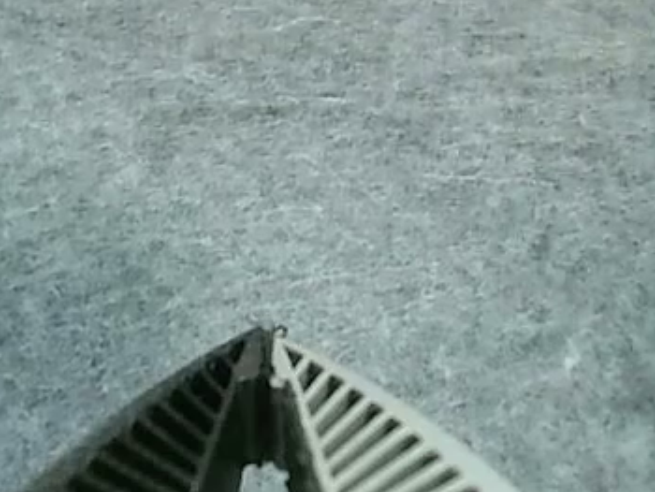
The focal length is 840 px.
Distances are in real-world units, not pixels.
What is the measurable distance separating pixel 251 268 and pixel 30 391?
5.6 centimetres

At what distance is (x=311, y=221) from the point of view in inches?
8.00

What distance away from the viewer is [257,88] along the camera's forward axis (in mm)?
216

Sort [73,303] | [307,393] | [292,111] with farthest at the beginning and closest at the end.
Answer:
[292,111] > [73,303] > [307,393]

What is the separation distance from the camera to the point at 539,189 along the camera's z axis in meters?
0.208

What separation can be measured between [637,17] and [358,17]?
7.5cm

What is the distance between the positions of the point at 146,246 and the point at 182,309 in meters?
0.018

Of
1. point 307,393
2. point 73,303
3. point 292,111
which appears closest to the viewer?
point 307,393

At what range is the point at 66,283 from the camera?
0.196 metres

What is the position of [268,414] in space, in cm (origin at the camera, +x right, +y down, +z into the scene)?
(-0.8, 2.4, 12.0)

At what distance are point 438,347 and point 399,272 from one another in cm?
2.0

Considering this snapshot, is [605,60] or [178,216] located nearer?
[178,216]

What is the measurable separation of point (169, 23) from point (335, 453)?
153mm

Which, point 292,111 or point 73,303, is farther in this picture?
point 292,111

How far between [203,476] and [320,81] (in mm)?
139

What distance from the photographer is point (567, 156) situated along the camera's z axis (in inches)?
8.35

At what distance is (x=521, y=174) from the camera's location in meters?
0.210

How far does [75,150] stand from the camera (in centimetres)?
20.8

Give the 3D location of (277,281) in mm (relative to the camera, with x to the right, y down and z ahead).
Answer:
(-12, 8, 197)

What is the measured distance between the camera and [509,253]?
7.95 inches

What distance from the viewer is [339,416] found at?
0.110 metres

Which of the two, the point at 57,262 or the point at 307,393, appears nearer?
the point at 307,393

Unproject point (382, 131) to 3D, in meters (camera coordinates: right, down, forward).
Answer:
(0.014, -0.029, 0.213)
